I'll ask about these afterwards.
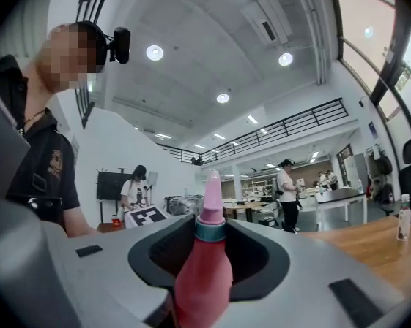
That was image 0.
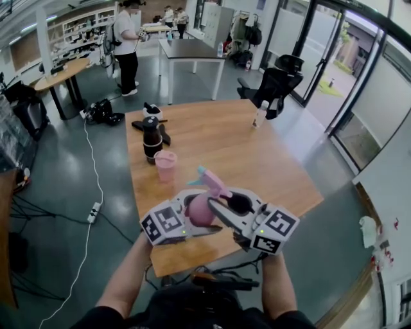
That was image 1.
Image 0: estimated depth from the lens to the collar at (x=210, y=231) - 82 mm
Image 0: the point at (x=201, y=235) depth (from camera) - 83 mm
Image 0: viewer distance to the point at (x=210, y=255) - 78 mm
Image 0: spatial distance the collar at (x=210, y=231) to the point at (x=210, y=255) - 24 mm
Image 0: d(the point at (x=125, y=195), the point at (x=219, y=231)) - 1838 mm
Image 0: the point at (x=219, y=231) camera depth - 82 mm
